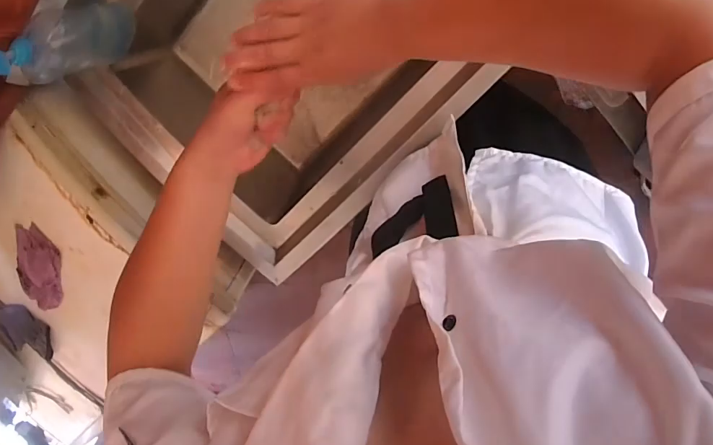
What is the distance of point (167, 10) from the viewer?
30.69 inches

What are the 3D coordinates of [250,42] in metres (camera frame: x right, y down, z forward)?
(-0.099, -0.163, 0.376)

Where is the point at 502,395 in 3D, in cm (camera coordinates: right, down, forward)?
(6.7, 8.4, 19.0)

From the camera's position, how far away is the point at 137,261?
16.20 inches

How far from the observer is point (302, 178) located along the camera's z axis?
0.911 metres

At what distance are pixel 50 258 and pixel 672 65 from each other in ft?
2.836

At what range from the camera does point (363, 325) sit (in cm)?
27.5

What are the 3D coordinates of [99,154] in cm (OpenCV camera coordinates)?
(-45.9, -10.1, 69.1)

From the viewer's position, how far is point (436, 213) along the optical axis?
456mm

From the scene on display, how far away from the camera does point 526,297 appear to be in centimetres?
23.8

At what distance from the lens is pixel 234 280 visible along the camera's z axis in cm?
75.8

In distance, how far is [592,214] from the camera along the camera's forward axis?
0.448 m

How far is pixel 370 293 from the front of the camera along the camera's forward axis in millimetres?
292
